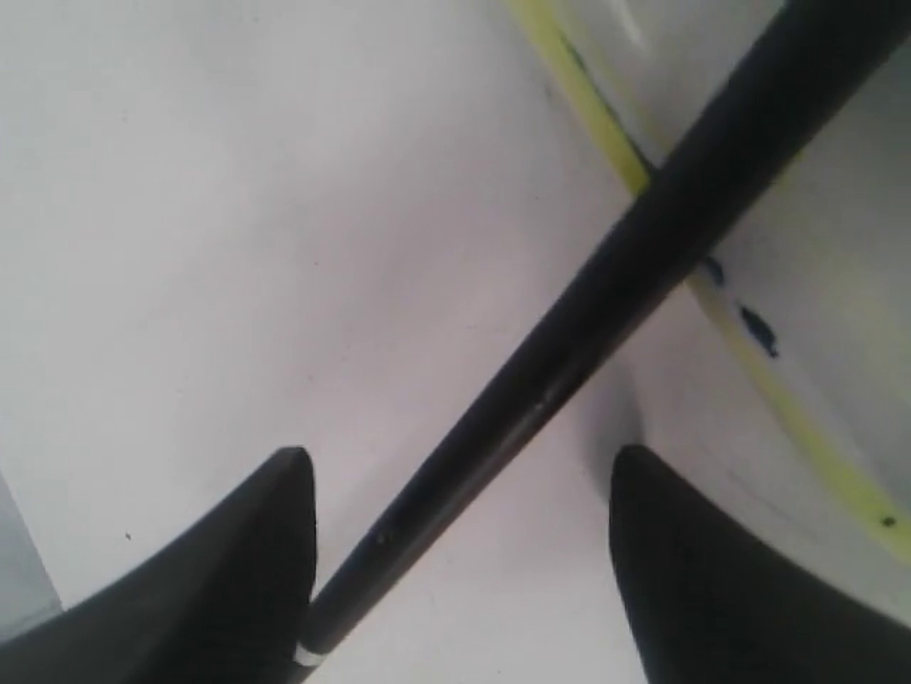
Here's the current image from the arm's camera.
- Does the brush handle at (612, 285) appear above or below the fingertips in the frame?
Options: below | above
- above
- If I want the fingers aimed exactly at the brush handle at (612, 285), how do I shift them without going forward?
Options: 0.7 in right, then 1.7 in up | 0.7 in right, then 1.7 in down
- 0.7 in right, then 1.7 in up
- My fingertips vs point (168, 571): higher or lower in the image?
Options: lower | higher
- higher
